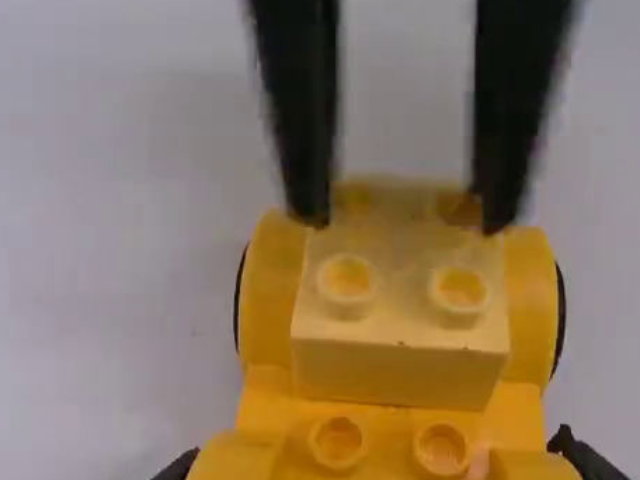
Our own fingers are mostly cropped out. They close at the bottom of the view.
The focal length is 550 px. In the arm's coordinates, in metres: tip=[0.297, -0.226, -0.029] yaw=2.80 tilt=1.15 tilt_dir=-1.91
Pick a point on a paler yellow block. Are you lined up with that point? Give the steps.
Paler yellow block: pixel (402, 374)
Spot straight below the gripper: (383, 475)
Gap right in the picture: about 0.002 m
Gap up in the picture: about 0.008 m
Picture right, in the arm's axes = (cos(yaw), sin(yaw)) = (cos(2.80), sin(2.80)) = (-0.942, 0.335)
Picture up, in the arm's axes = (-sin(yaw), cos(yaw)) = (-0.335, -0.942)
Move = gap right * picture right + gap up * picture up = 0.002 * (-0.942, 0.335) + 0.008 * (-0.335, -0.942) = (-0.005, -0.007) m
Target = tip + move = (0.297, -0.226) + (-0.005, -0.007) = (0.292, -0.233) m
Length of the move = sqrt((-0.005)^2 + (-0.007)^2) = 0.009 m
Lined up (within 0.02 m)? 0.009 < 0.02, so yes
